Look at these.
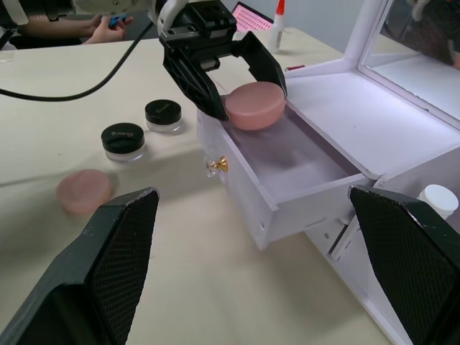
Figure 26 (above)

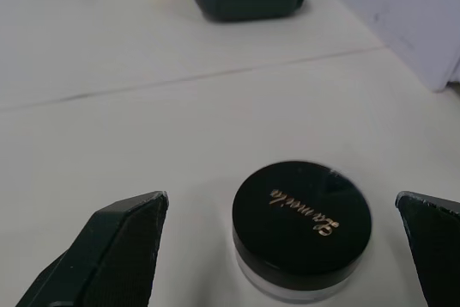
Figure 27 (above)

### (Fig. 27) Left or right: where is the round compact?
Right

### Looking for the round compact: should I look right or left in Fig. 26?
Left

